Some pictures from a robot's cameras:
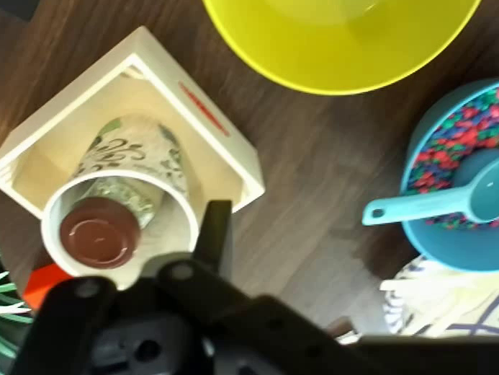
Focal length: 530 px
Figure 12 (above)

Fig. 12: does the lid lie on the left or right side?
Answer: Left
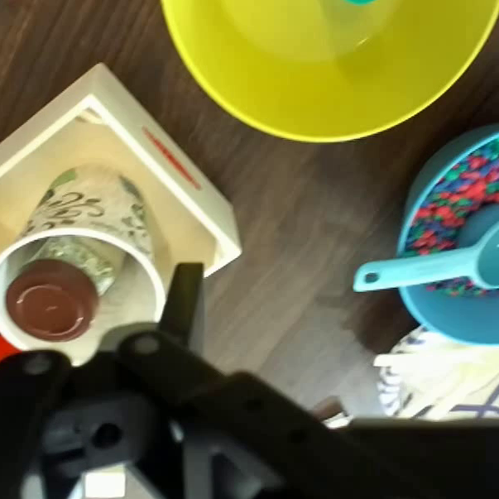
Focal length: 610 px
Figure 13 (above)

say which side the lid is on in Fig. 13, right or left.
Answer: Left
